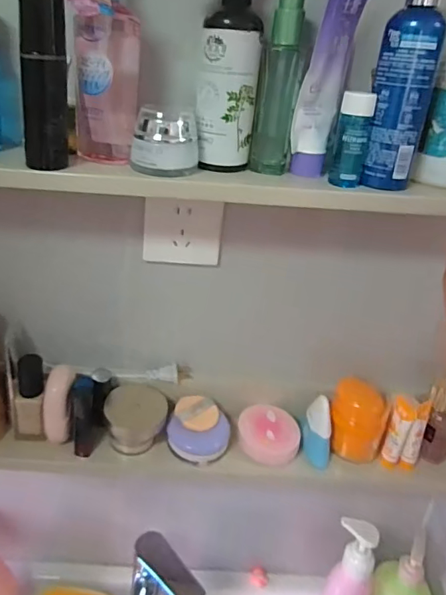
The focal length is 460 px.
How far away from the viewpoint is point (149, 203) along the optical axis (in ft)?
1.558

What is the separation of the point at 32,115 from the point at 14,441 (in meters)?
0.391

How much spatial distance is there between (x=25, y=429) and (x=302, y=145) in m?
0.448

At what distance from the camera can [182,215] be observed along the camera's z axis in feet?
1.611

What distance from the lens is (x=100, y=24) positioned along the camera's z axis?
353 millimetres

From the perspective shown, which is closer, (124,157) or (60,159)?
(60,159)

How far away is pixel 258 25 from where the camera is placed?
0.370 meters

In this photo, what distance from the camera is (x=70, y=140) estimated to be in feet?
1.342

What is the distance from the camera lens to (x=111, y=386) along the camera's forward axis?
1.873 ft

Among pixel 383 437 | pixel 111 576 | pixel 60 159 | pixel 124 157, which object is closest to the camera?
pixel 60 159

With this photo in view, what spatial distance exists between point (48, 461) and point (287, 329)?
0.338 m

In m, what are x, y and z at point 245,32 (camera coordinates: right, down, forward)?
(0.019, -0.226, 0.357)

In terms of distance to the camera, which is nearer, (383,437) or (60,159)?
(60,159)

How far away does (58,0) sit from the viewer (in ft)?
1.037

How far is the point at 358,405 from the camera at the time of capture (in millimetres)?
580

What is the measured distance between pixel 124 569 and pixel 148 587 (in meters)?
0.093

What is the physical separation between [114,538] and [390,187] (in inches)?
25.75

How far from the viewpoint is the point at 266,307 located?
629 millimetres

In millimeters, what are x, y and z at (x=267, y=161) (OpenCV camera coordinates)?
(42, -136, 435)

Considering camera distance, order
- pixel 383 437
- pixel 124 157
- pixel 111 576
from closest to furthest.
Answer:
pixel 124 157, pixel 383 437, pixel 111 576

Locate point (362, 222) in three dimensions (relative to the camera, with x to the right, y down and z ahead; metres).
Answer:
(0.168, -0.099, 0.573)

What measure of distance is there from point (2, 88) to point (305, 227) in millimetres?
388
